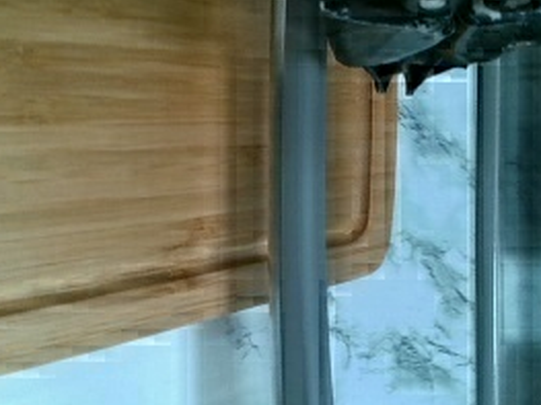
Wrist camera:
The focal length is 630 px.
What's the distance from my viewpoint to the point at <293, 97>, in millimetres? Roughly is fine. 185
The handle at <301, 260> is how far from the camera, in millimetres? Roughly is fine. 185
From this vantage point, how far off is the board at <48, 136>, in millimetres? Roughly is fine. 170
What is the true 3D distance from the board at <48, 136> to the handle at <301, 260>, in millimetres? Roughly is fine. 77
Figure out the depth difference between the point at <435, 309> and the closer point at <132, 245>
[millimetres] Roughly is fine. 122
